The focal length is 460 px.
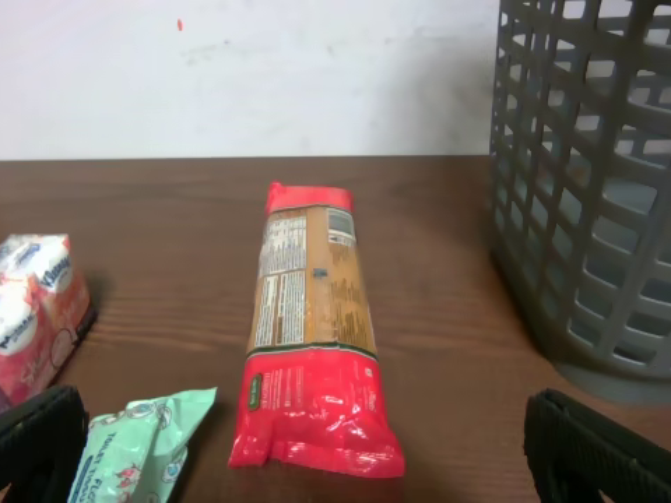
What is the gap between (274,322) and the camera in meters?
0.305

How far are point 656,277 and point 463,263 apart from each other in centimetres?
19.8

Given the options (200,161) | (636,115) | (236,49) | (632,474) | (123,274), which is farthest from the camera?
(200,161)

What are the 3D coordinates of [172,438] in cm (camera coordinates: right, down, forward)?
(-8.3, 9.5, 22.4)

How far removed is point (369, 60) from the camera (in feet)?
1.802

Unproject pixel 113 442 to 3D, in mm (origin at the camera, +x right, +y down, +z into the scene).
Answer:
(-106, 92, 209)

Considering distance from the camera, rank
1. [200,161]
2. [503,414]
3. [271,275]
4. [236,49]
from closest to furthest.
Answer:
[503,414] → [271,275] → [236,49] → [200,161]

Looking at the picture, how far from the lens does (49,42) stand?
528mm

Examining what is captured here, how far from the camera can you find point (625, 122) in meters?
0.198

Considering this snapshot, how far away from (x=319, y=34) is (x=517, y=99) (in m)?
0.297

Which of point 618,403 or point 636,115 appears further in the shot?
point 618,403

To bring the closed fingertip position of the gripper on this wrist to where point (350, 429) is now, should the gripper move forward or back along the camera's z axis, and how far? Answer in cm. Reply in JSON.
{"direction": "forward", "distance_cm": 14.9}

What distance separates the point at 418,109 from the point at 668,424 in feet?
1.397

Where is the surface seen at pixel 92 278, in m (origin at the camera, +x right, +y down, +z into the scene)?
(-0.218, 0.025, 0.392)

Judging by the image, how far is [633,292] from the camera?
0.763 feet

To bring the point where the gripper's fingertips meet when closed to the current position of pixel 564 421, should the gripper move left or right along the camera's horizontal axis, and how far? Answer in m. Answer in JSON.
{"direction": "right", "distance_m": 0.048}

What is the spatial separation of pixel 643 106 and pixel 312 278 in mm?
223

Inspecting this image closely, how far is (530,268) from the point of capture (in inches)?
12.94

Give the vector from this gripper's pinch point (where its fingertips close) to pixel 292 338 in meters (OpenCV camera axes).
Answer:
(-0.020, 0.022, 0.195)

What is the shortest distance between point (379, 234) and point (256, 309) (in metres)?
0.176

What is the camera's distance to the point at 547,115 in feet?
0.888

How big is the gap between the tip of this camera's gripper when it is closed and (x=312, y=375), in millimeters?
173

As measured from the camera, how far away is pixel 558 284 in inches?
11.58

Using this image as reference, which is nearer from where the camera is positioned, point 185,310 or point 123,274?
point 185,310

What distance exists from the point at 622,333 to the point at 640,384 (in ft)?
0.179

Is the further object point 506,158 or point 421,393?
point 506,158

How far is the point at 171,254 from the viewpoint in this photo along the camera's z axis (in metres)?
0.424
